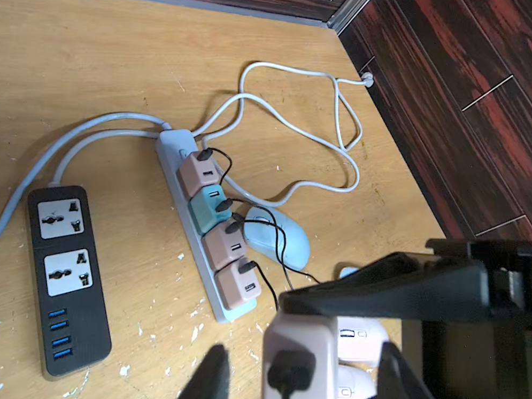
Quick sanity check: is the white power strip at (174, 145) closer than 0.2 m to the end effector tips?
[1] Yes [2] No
[2]
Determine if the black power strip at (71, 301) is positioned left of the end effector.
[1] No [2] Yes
[2]
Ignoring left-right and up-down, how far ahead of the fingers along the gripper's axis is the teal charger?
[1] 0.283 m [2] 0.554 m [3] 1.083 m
[1]
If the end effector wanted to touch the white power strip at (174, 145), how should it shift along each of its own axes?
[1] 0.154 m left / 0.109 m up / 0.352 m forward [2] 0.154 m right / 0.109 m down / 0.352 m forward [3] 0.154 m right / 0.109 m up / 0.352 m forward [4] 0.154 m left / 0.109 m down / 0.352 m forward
[4]
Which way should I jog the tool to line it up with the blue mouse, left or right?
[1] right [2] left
[2]
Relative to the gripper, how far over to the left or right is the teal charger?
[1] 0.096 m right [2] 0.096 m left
[2]
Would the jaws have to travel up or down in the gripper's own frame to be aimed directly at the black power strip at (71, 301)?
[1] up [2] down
[2]
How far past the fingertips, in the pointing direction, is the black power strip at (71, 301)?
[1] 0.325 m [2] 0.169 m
[2]
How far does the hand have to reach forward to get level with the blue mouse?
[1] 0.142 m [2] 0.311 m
[2]
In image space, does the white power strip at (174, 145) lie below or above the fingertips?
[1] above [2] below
[1]
